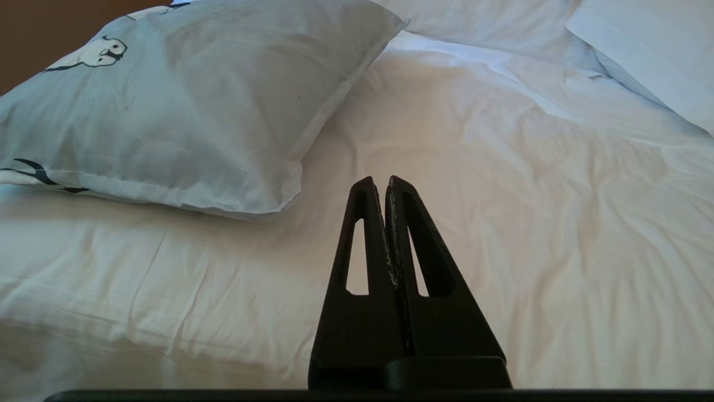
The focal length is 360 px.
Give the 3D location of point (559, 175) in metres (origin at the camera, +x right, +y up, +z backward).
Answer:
(0.271, 0.037, -0.484)

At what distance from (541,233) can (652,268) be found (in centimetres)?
10.8

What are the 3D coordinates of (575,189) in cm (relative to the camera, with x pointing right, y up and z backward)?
(27.7, 1.6, -46.0)

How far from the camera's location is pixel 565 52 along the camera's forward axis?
0.786 meters

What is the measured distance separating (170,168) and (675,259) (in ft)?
1.640

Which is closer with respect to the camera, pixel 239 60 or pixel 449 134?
pixel 239 60

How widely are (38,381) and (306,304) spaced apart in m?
0.338

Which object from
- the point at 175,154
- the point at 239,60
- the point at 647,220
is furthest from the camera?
the point at 647,220

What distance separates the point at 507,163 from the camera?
494 millimetres

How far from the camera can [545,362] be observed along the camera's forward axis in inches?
11.86

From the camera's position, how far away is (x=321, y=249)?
359 mm

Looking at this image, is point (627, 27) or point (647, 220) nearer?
point (647, 220)

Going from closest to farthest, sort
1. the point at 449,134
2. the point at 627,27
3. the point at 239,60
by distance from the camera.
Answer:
1. the point at 239,60
2. the point at 449,134
3. the point at 627,27

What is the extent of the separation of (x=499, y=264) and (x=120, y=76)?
0.396 meters

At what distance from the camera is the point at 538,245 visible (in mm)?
379

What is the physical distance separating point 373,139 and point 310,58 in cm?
16.0

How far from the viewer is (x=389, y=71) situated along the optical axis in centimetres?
71.6

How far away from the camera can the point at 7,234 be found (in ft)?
1.167

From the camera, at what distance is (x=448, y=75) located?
28.42 inches

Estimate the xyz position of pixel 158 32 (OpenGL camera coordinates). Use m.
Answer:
(-0.193, 0.162, -0.341)

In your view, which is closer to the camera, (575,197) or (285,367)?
(285,367)

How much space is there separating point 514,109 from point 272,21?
0.436m

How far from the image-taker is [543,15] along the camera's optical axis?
79.2 cm
